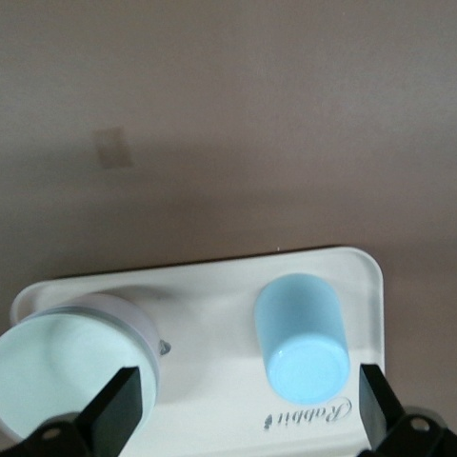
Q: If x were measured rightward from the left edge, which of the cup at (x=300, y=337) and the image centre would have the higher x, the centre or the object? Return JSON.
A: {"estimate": "the object"}
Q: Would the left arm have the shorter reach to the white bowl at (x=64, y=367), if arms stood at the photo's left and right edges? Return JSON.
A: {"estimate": "yes"}
